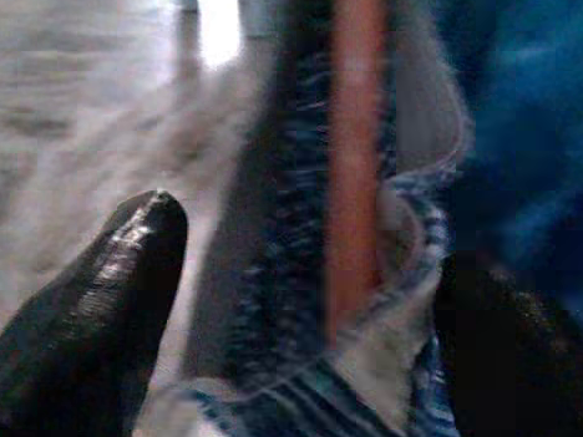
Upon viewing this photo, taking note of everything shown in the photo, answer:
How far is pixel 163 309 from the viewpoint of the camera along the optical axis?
0.080m

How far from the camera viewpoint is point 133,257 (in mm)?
73

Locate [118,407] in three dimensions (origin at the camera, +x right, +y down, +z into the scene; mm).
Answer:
(-23, 25, 65)

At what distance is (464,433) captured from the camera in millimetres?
78

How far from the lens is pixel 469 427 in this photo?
77 millimetres

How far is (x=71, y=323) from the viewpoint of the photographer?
6.0cm

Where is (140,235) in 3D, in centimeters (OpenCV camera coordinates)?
(-2.4, 0.3, 7.7)

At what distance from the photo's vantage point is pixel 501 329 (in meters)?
0.074

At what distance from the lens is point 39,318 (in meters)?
0.060

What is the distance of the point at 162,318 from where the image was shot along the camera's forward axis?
0.079 meters

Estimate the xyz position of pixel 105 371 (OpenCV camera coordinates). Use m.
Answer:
(-0.023, 0.019, 0.061)

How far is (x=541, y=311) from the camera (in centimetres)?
7.2
